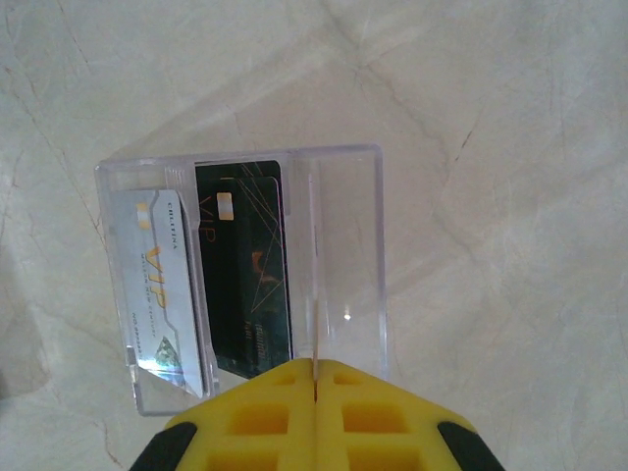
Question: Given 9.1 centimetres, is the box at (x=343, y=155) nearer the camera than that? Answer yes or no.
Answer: no

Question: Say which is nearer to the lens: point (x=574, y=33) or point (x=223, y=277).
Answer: point (x=223, y=277)

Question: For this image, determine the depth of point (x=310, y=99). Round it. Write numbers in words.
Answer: nineteen centimetres

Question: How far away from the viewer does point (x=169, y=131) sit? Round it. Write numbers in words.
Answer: eighteen centimetres

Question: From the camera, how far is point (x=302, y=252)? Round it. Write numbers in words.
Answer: twenty centimetres

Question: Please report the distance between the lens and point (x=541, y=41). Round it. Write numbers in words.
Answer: twenty centimetres

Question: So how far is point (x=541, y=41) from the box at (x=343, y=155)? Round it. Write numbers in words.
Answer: twelve centimetres

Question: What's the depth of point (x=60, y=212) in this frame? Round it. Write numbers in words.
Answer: eighteen centimetres

